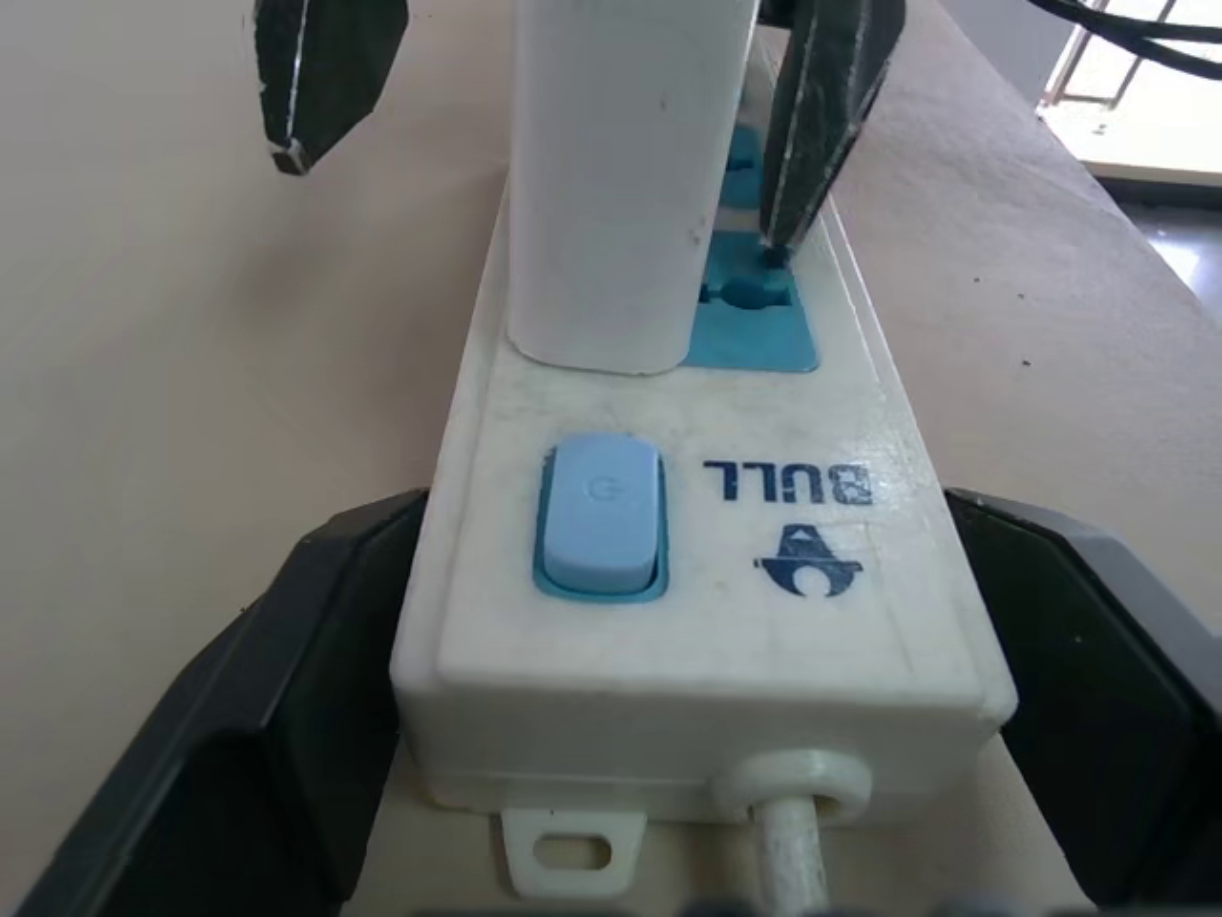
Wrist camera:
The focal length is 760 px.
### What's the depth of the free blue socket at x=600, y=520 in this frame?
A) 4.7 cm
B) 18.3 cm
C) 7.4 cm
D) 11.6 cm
C)

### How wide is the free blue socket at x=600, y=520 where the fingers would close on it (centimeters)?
1.1 cm

